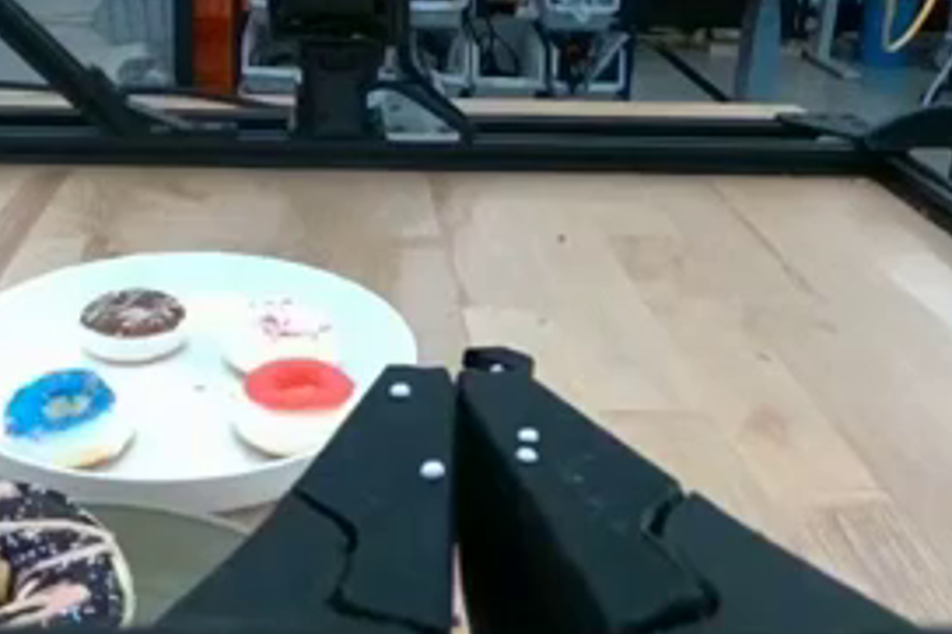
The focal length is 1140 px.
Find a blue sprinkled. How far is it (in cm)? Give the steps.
Pixel: (64, 401)
Edge pixels: (5, 420), (108, 385)
Span in the image = sqrt((108 - 5)**2 + (420 - 385)**2) = 109 px
Physical span ~ 4.0 cm
Depth = focal length * physical span / span in the image = 1140 * 4.0 / 109 = 41.8 cm
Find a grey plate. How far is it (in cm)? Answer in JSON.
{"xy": [173, 544], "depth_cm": 34.9}
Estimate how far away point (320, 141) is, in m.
0.74
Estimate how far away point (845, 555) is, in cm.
37.2
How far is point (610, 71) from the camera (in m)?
2.37
